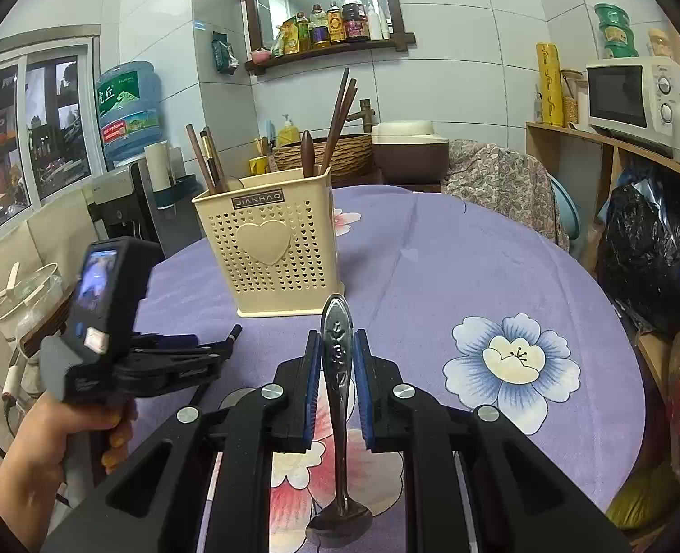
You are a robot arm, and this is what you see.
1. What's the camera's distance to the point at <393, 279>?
355 mm
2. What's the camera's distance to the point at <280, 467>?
167 mm
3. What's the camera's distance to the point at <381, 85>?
987 mm
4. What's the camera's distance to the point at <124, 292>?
134 mm
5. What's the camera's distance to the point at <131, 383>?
123 mm
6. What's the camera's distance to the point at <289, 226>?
260 mm
